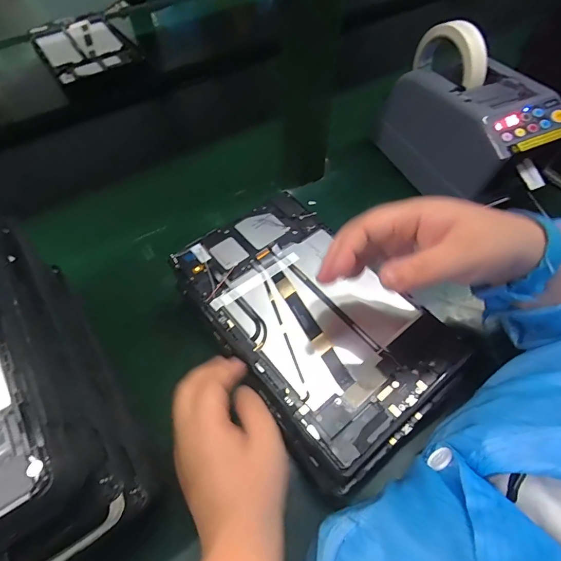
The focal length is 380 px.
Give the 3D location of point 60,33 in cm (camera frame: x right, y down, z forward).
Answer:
(-43.2, -48.7, 74.0)

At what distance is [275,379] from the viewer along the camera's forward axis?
0.30 metres

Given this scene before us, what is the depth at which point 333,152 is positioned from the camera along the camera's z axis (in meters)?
0.56

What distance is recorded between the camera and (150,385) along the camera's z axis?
0.37 meters

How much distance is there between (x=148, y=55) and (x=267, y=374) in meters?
1.00

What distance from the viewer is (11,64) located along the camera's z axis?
1.21 meters

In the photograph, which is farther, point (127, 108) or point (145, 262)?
point (127, 108)

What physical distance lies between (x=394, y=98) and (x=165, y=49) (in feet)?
2.47

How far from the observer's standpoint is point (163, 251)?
461 millimetres

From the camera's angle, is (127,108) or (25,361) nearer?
(25,361)

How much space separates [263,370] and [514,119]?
0.36 meters

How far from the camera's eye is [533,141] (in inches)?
14.90

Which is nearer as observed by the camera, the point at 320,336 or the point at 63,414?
the point at 63,414

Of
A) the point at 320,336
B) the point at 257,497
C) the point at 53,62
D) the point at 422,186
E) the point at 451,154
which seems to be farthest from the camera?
the point at 53,62

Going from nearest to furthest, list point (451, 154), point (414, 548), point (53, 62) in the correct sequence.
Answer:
point (414, 548)
point (451, 154)
point (53, 62)

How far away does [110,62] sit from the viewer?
68.9cm

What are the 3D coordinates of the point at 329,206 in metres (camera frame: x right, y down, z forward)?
(0.066, -0.100, 0.508)

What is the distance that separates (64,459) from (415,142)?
1.591 feet

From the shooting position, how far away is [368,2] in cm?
89.2

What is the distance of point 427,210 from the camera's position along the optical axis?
23.2 cm

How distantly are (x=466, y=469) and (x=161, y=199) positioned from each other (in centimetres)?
49.3

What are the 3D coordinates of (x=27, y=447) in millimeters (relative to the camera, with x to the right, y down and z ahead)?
(-111, 73, 165)

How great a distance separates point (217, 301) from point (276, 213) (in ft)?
0.40
